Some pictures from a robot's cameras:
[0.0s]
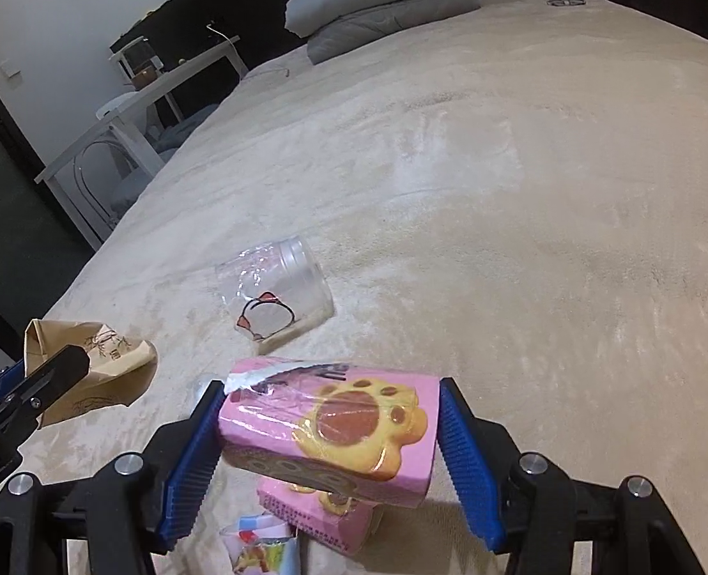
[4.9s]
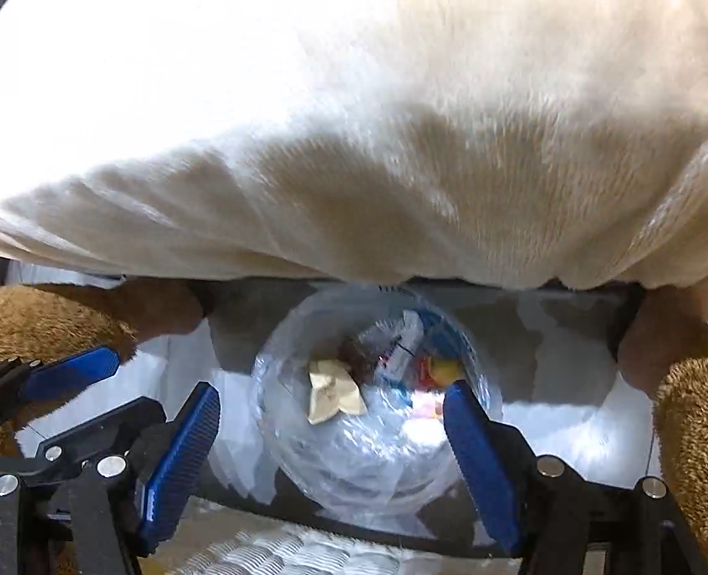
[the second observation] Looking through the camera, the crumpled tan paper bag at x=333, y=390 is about 48.2 centimeters away.
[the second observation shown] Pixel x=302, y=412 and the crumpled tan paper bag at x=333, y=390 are 4.9 centimeters apart.
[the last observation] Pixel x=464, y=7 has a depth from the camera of 6.8 centimeters.
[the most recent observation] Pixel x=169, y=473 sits 7.2 centimeters from the camera.
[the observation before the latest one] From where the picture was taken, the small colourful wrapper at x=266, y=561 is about 17.2 centimeters away.
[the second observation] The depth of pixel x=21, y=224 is 17.5 centimeters.
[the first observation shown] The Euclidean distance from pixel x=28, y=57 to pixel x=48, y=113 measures 33.2 centimeters.
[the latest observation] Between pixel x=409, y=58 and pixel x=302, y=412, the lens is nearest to pixel x=409, y=58.
